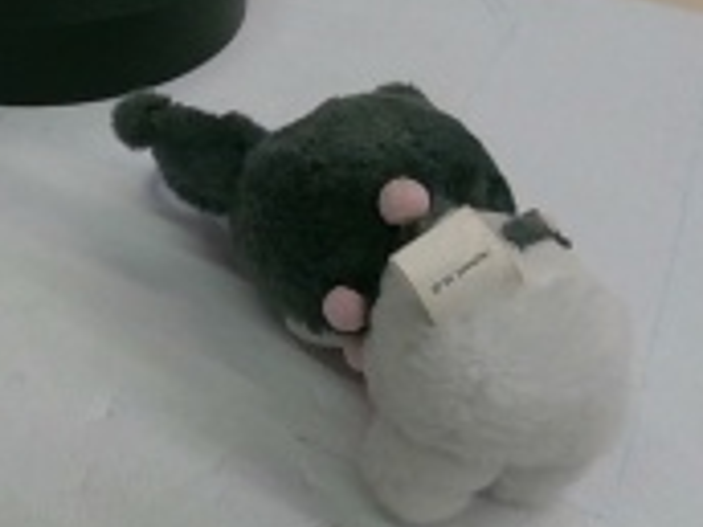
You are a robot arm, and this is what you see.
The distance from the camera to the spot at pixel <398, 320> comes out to 17 centimeters.
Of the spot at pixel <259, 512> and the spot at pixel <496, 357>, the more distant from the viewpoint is the spot at pixel <259, 512>.
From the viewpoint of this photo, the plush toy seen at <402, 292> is 16 centimeters away.
